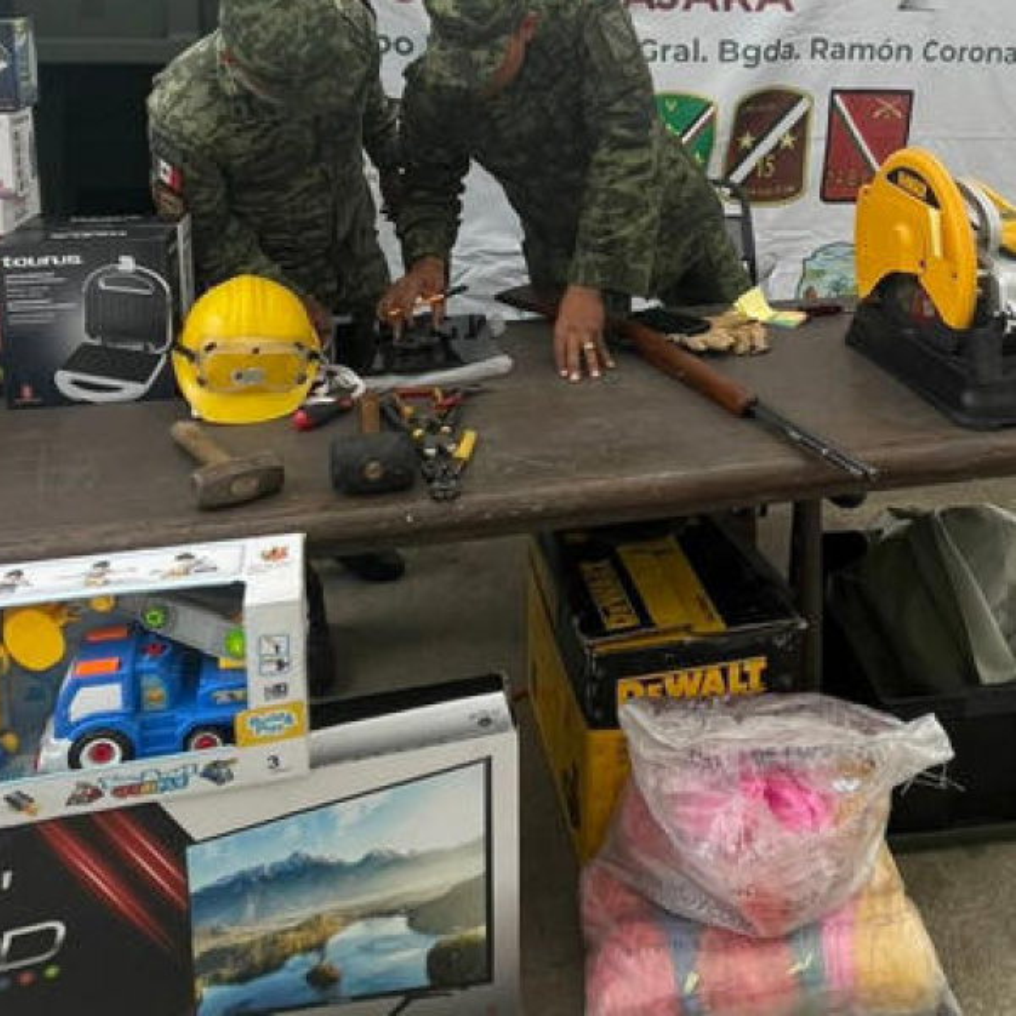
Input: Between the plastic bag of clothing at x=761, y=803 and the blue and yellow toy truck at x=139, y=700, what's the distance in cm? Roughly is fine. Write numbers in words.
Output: Seventy-six centimetres
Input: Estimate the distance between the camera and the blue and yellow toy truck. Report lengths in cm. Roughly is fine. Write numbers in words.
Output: One hundred ninety-four centimetres
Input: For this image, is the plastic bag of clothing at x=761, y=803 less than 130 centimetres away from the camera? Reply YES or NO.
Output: NO
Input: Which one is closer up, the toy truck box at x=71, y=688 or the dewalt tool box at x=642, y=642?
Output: The toy truck box
